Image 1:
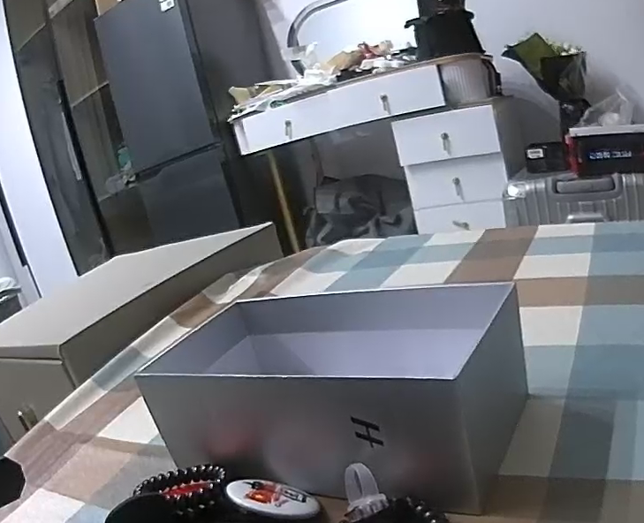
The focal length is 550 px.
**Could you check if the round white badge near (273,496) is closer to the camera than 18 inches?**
Yes.

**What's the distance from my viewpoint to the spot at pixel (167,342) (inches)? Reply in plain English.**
The spot at pixel (167,342) has a depth from the camera of 21.1 inches.

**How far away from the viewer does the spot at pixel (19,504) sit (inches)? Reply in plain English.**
The picture puts the spot at pixel (19,504) at a depth of 12.1 inches.

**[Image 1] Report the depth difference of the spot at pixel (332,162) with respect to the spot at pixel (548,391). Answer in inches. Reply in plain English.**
The depth of the spot at pixel (332,162) exceeds that of the spot at pixel (548,391) by 85.0 inches.

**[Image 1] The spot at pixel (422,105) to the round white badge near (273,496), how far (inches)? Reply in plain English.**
In the real scene, the spot at pixel (422,105) and the round white badge near (273,496) are separated by 63.1 inches, point to point.

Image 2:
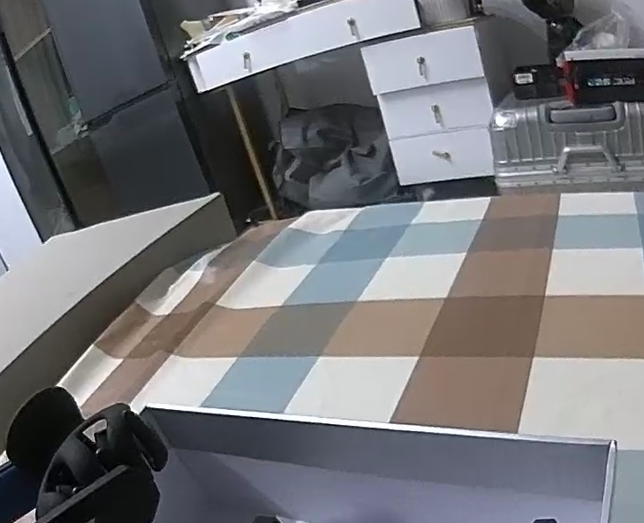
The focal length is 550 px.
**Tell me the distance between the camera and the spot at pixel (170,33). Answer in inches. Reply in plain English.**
The camera sees the spot at pixel (170,33) at a depth of 72.2 inches.

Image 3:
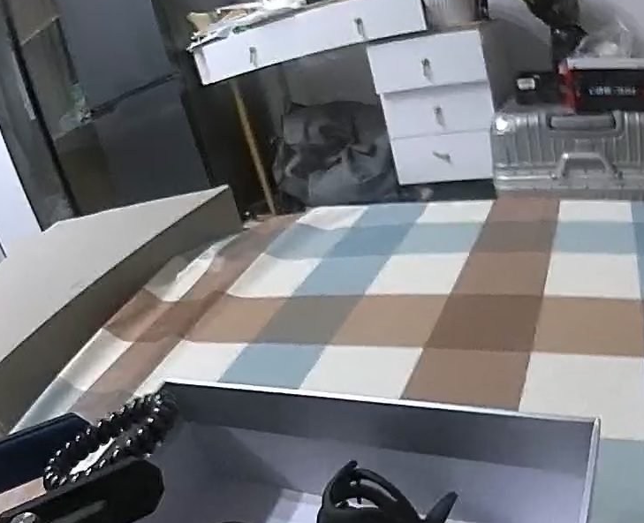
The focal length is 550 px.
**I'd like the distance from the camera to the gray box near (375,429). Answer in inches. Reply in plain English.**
The camera is separated from the gray box near (375,429) by 7.4 inches.

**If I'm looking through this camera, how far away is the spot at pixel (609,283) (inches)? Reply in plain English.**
Along the camera's viewing axis, the spot at pixel (609,283) is 12.7 inches out.

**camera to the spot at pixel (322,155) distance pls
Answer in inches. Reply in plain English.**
Looking through the camera, the spot at pixel (322,155) is about 77.4 inches away.

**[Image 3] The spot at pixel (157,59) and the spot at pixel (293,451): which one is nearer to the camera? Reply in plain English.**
Measured from the camera, the closer of the spot at pixel (157,59) and the spot at pixel (293,451) is the spot at pixel (293,451).

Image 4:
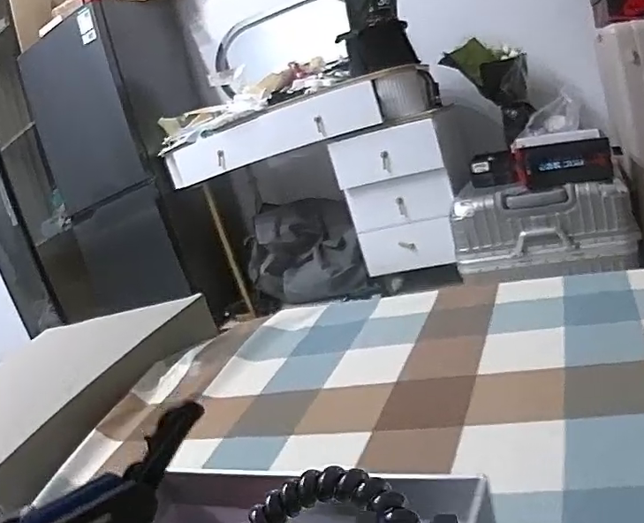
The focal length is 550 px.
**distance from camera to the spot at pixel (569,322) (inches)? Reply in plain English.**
From where the picture was taken, the spot at pixel (569,322) is about 16.1 inches away.

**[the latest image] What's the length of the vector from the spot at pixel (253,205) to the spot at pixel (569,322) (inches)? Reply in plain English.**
From the spot at pixel (253,205) to the spot at pixel (569,322) it is 78.9 inches.

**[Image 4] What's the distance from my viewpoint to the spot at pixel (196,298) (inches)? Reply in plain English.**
From the lens, the spot at pixel (196,298) is about 26.1 inches away.

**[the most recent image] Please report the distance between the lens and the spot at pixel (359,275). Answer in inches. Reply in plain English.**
Relative to the camera, the spot at pixel (359,275) sits at a depth of 74.7 inches.

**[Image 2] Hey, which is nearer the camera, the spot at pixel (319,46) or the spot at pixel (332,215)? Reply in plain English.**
Checking the spot at pixel (319,46) against the spot at pixel (332,215), the one with less depth is the spot at pixel (332,215).

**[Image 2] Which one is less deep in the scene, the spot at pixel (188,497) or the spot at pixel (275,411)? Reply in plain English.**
Checking the spot at pixel (188,497) against the spot at pixel (275,411), the one with less depth is the spot at pixel (188,497).

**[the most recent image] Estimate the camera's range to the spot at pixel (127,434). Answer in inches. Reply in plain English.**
The z-distance from the camera to the spot at pixel (127,434) is 18.6 inches.

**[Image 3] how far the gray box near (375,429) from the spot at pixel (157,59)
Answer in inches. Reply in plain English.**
A string stretched from the gray box near (375,429) to the spot at pixel (157,59) would measure 76.0 inches.

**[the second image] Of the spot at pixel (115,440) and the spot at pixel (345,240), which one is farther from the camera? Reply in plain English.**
When the spot at pixel (345,240) and the spot at pixel (115,440) are compared by camera distance, the farther is the spot at pixel (345,240).

